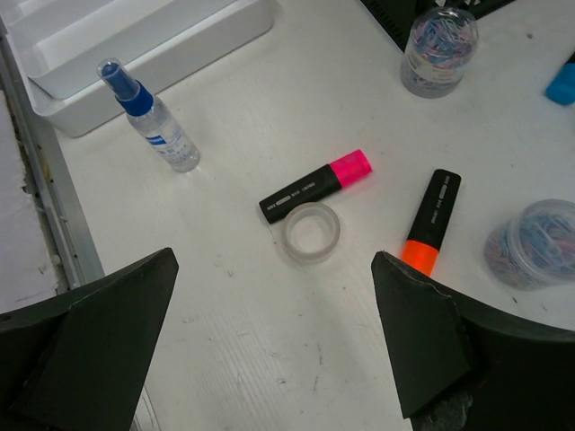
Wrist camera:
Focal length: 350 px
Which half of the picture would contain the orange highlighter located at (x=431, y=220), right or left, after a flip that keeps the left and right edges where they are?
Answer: Right
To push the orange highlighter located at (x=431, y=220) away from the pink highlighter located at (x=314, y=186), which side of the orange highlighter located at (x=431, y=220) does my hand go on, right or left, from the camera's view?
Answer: Left
